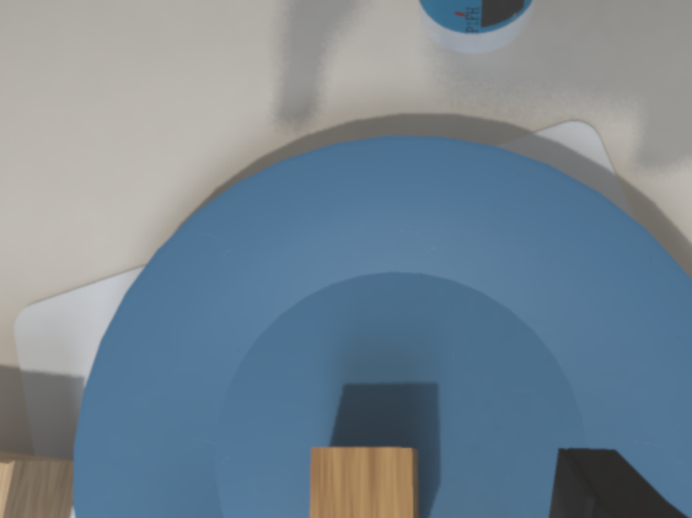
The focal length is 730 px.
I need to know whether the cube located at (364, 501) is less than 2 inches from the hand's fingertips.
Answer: No
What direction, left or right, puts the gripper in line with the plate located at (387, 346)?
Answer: Right
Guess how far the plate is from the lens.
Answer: 11.2 inches
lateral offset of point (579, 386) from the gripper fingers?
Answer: Right 4.1 inches
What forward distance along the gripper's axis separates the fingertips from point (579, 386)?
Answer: 5.3 inches
